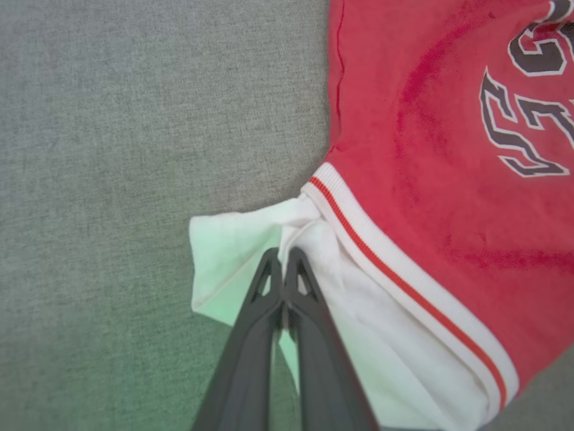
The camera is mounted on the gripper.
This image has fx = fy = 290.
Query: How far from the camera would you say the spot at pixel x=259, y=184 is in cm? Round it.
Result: ~12 centimeters
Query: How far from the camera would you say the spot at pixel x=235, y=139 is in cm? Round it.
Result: ~13 centimeters
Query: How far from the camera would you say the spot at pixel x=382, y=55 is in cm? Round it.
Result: ~13 centimeters
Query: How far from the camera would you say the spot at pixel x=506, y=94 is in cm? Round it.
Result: ~15 centimeters
